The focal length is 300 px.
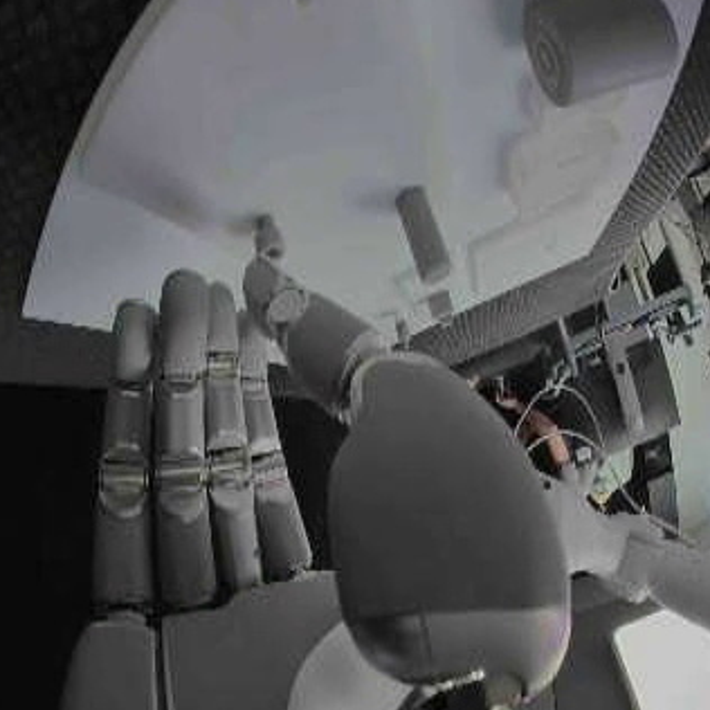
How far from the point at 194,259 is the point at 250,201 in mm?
44

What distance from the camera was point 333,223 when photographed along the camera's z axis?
0.154 meters

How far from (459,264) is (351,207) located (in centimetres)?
14.7

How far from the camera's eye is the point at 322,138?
0.107 meters

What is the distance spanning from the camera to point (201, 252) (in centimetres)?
13.8

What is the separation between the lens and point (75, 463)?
195 mm

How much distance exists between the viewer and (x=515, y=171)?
0.541 ft

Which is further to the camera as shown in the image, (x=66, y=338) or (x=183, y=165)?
(x=66, y=338)

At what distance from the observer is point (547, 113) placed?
126 millimetres

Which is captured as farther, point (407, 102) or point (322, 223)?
point (322, 223)

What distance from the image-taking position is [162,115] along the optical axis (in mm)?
74

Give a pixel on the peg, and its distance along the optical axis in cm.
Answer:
(423, 234), 13.9 cm

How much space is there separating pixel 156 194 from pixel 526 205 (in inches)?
9.13

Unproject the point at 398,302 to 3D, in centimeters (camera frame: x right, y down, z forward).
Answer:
(4.3, -4.1, 29.3)

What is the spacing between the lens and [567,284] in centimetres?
43.4

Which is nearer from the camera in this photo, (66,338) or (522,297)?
(66,338)

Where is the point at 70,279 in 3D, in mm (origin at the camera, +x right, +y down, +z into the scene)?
(-145, -37, 112)

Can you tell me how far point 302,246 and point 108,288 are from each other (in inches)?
4.39
